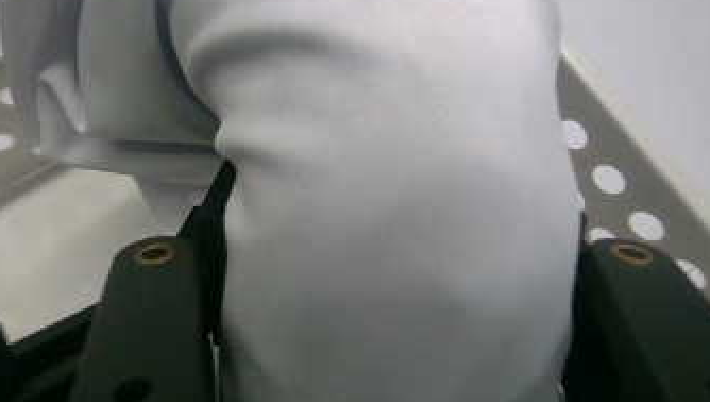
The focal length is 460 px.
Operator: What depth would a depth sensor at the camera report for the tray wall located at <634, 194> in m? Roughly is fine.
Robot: Measured from the camera, the tray wall located at <634, 194> is 0.12 meters away.
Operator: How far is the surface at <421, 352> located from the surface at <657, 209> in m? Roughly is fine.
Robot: A string stretched from the surface at <421, 352> to the surface at <657, 209> would measure 0.09 meters.
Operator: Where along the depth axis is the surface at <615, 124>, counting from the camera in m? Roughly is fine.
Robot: The distance between the lens and the surface at <615, 124> is 0.12 meters.
